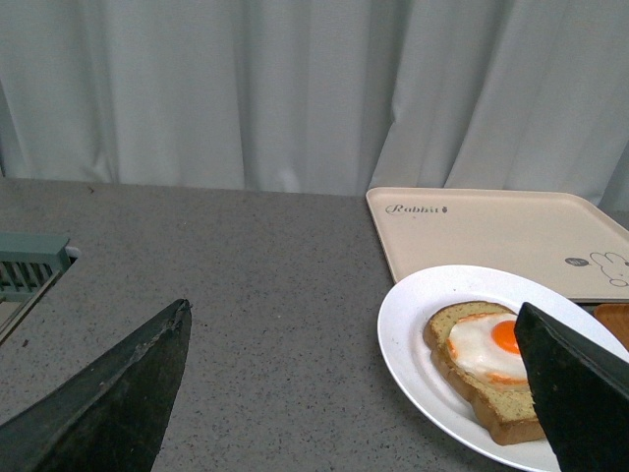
Operator: Do you need to move left to be aligned with the plate at (413, 335)?
Robot: No
Operator: How much further along its pointing direction must the tool tip go to reach the level of the plate at (413, 335)? No need to be exact.
Robot: Approximately 21 cm
